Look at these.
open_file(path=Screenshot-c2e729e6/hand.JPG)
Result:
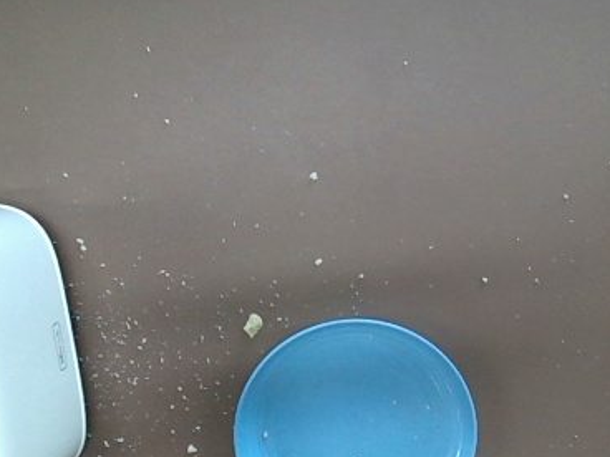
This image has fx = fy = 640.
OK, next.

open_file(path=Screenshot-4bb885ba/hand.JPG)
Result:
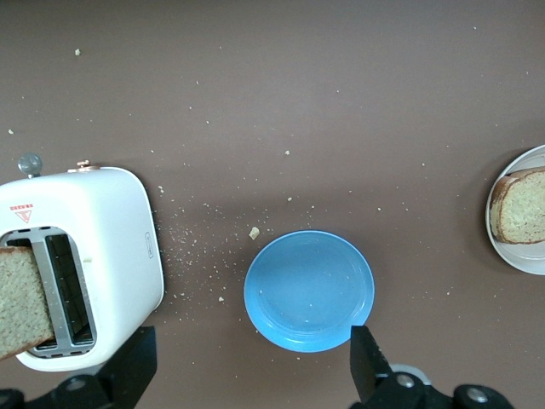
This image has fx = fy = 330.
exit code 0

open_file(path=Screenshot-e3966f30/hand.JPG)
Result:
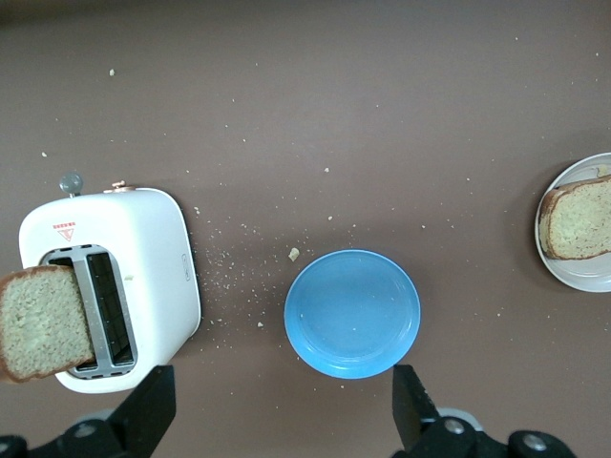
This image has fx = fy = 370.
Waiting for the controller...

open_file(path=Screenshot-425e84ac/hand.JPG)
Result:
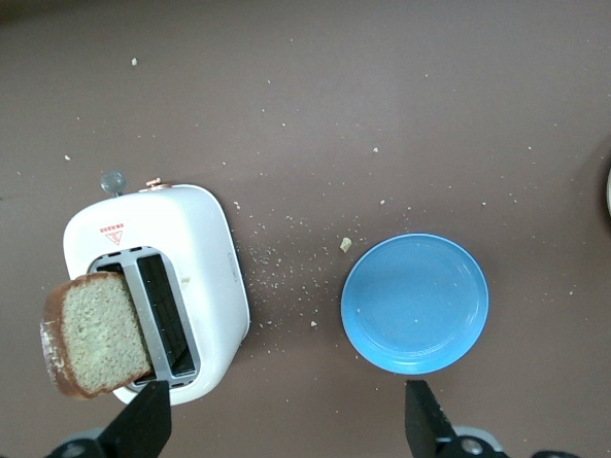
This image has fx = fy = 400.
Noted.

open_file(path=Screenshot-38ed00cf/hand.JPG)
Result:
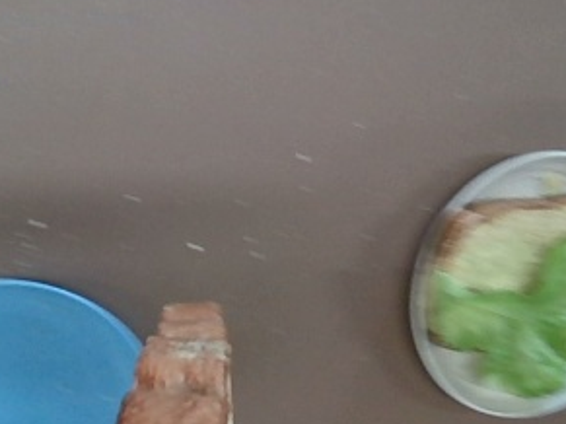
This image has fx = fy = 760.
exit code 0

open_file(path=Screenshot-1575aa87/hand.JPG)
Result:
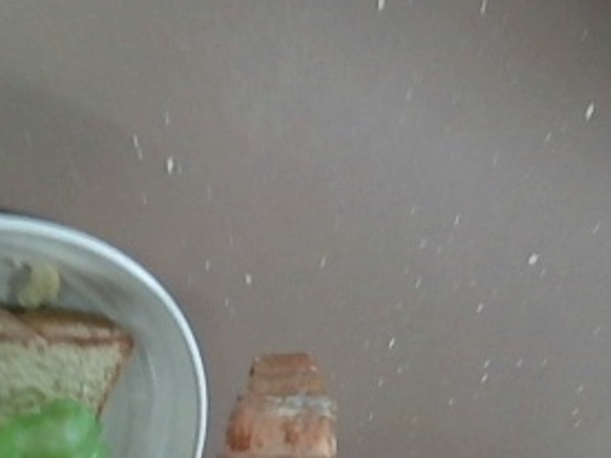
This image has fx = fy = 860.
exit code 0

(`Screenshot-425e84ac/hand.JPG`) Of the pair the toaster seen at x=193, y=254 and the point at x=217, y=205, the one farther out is the point at x=217, y=205.
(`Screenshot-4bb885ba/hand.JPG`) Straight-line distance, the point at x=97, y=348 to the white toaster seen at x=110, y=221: 14.3 centimeters.
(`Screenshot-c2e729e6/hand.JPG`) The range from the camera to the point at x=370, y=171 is 52.2 centimeters.
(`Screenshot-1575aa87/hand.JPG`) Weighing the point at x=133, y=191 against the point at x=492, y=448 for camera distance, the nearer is the point at x=133, y=191.
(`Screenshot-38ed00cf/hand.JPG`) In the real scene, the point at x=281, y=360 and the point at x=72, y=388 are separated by 14.5 centimeters, point to point.
